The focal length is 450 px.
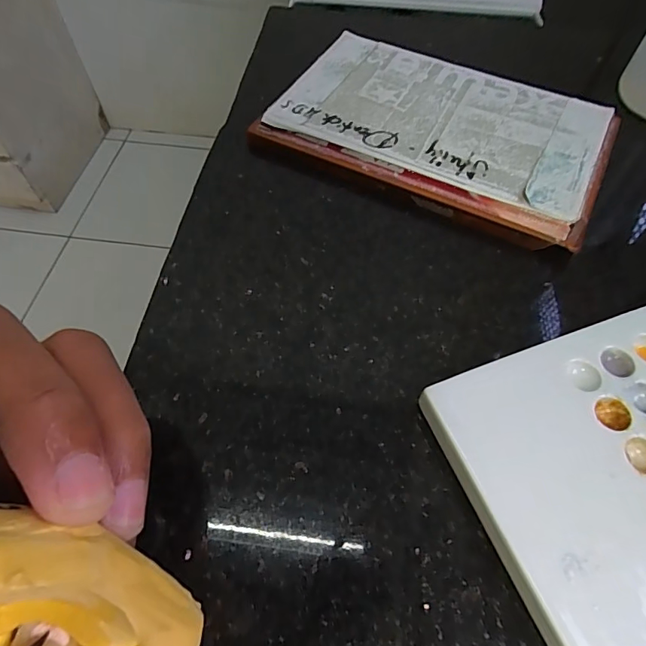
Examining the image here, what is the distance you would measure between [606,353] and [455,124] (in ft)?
0.397

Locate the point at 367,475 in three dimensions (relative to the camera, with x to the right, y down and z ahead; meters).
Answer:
(0.014, 0.047, 0.139)

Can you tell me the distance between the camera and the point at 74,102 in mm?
1264

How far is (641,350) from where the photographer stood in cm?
15.1

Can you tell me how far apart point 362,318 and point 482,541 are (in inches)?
3.23

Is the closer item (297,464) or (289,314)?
(297,464)

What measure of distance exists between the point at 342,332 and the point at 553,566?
93mm

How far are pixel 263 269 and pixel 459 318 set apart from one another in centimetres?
7.9

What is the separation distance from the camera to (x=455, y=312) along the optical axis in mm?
171

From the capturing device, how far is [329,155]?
0.206 metres

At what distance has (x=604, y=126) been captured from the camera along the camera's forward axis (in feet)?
0.681

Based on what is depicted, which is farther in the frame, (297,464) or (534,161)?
(534,161)

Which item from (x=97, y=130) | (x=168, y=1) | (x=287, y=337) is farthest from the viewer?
(x=97, y=130)

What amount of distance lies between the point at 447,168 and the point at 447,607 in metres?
0.161

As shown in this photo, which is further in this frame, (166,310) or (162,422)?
(166,310)

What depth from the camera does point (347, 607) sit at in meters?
0.122

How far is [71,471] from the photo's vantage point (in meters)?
0.084

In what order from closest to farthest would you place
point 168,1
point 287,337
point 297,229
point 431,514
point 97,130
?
point 431,514 → point 287,337 → point 297,229 → point 168,1 → point 97,130

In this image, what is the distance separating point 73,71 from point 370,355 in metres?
1.448

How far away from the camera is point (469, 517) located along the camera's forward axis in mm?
133

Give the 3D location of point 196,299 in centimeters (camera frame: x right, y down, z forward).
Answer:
(-4.9, -0.9, 17.2)

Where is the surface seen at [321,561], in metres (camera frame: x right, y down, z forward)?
(-0.001, 0.067, 0.127)

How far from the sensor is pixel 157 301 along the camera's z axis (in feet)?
0.565
